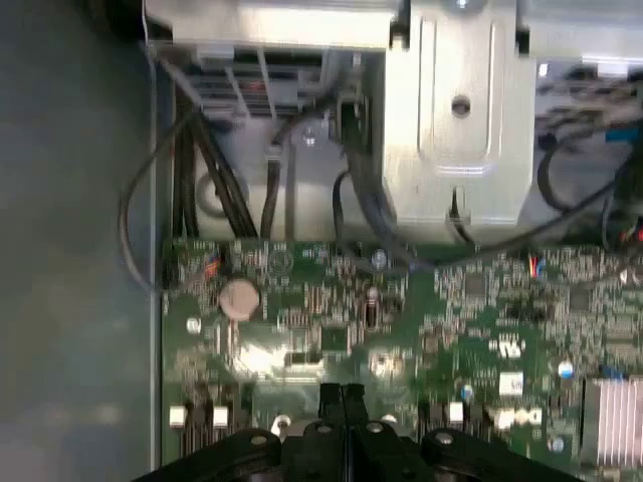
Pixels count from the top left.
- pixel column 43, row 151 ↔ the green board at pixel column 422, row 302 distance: 0.174 m.
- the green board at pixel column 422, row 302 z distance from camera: 0.210 m.
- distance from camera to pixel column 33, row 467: 0.109 m.
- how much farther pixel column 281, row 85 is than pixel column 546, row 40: 0.033 m.
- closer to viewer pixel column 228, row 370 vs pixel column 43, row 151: Pixel column 43, row 151.
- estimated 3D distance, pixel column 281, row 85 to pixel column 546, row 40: 0.093 m.
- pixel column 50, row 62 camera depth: 0.112 m.
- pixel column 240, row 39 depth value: 0.122 m.
